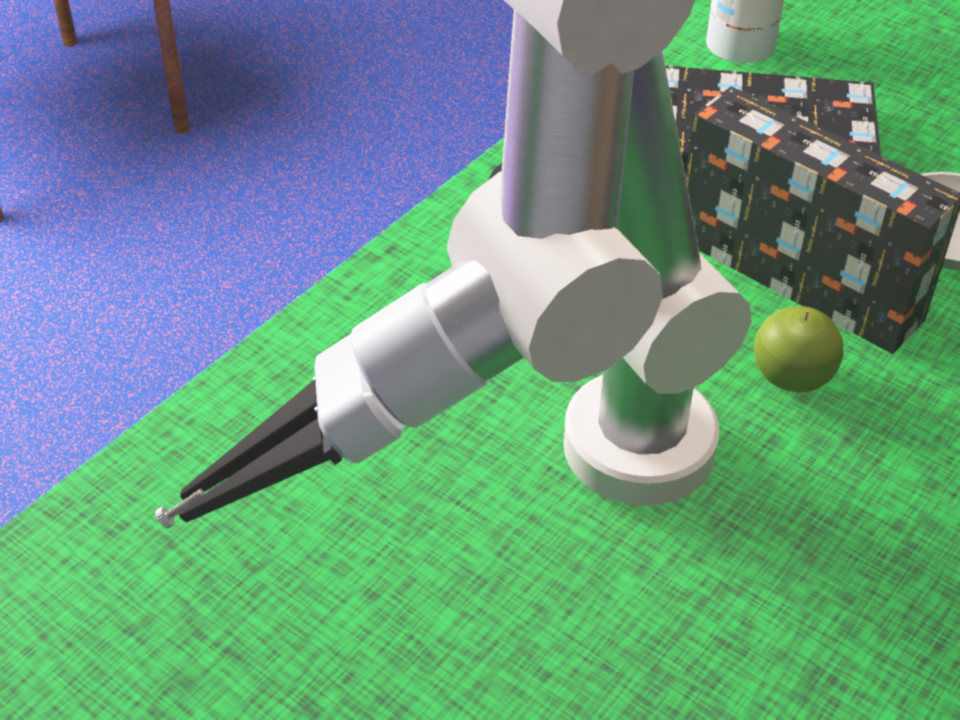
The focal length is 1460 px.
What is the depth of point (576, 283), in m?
0.83
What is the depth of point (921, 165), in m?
1.46
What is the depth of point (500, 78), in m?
2.78
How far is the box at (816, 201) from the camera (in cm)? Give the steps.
Real span ≈ 15.3 cm
Endpoints: (775, 291), (845, 140)
Span in the image = √((845 - 775)² + (291 - 140)²) = 166 px
Depth = focal length × real span / span in the image = 1460 × 15.3 / 166 = 134.6 cm
